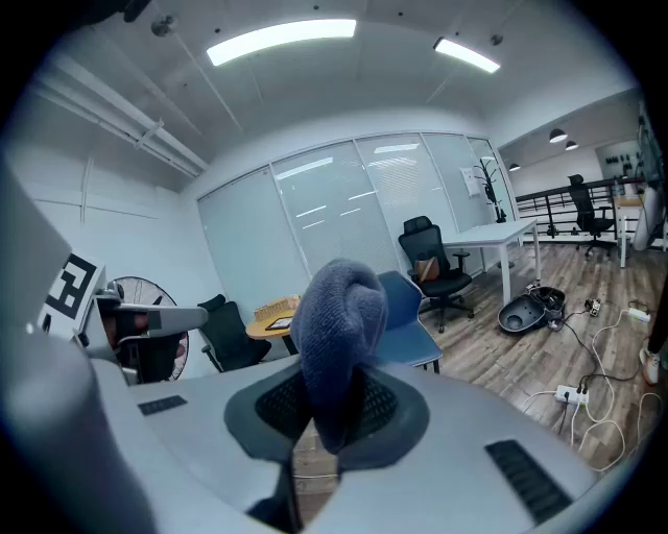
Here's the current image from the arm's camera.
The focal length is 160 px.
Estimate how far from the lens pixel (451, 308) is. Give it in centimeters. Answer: 156.5 centimeters
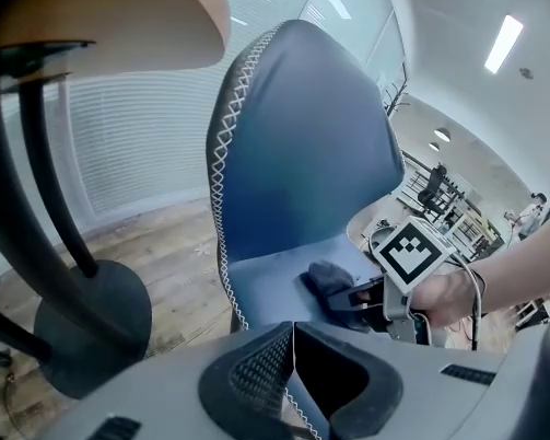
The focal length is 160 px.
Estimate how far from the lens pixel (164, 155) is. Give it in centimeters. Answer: 80.4 centimeters
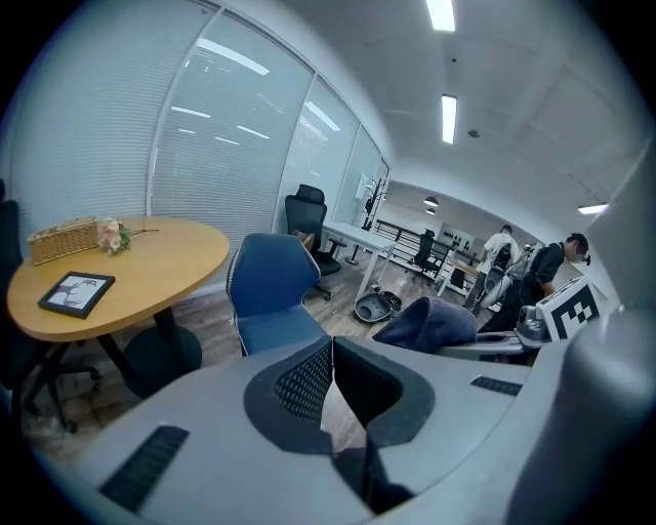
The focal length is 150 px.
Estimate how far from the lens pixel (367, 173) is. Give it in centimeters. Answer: 261.4 centimeters
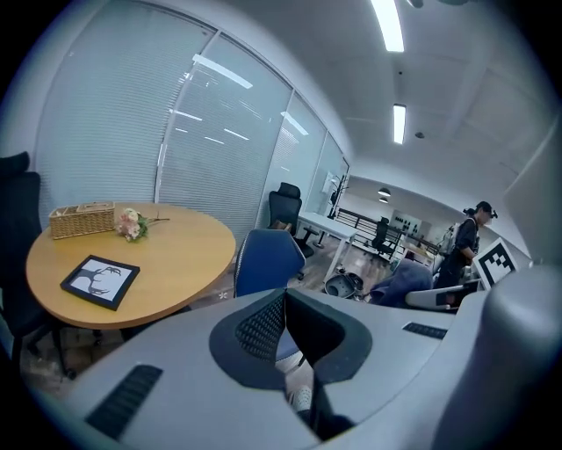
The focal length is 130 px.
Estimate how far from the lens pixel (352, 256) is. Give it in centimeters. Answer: 295.9 centimeters
